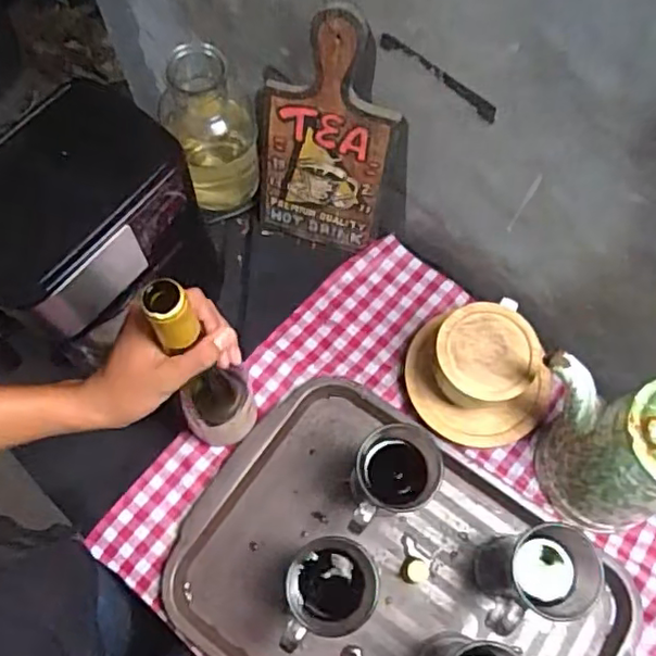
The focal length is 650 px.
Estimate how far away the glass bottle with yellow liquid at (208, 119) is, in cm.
73.5
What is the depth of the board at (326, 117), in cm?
68.4
